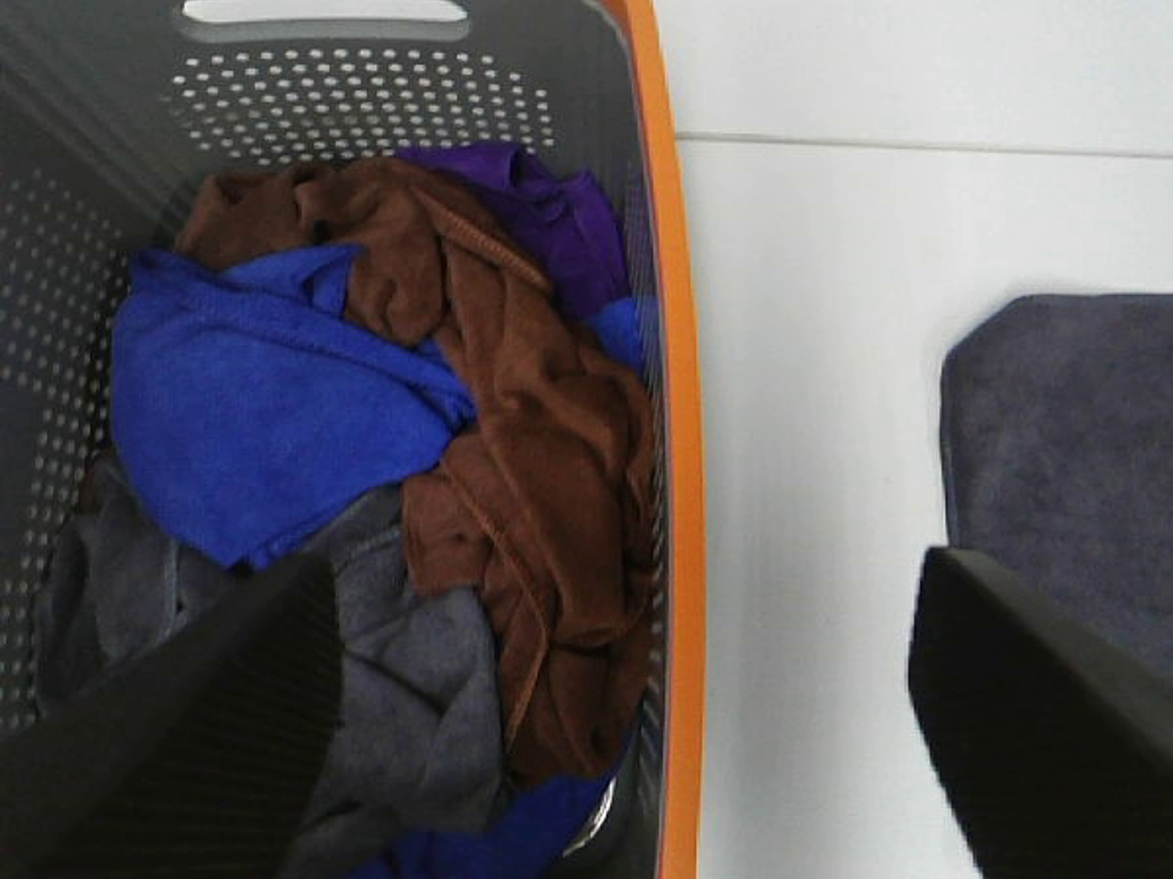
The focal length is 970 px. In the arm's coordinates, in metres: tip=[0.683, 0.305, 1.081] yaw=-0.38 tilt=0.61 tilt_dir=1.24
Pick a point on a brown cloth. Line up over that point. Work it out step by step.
Brown cloth: pixel (534, 511)
Spot straight below the gripper: (630, 609)
Gap right in the image ≈ -0.037 m
Gap up in the image ≈ 0.037 m
Image right, in the arm's axes = (cos(yaw), sin(yaw)) = (cos(-0.38), sin(-0.38)) = (0.929, -0.371)
Image up, in the arm's axes = (-sin(yaw), cos(yaw)) = (0.371, 0.929)
Move = gap right × image right + gap up × image up = -0.037 × (0.929, -0.371) + 0.037 × (0.371, 0.929) = (-0.021, 0.048) m
Goal = tip + move = (0.683, 0.305) + (-0.021, 0.048) = (0.662, 0.353) m
Distance to move = √((-0.021)² + 0.048²) = 0.052 m
Lined up before the move (within 0.02 m)? 0.052 ≥ 0.02, so no
